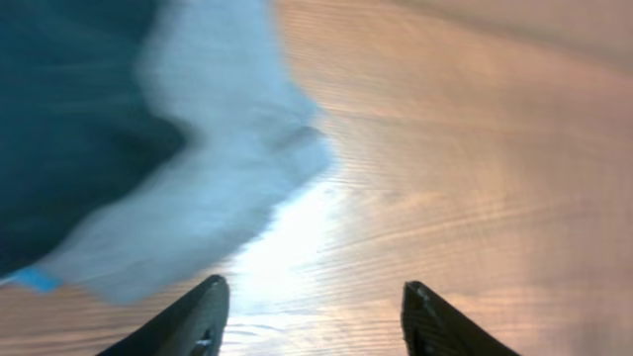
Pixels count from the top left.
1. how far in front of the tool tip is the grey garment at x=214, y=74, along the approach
16.4 centimetres
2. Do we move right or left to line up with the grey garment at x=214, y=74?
Left
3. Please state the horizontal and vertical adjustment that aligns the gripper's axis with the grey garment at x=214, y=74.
Left 7.2 centimetres; up 3.8 centimetres
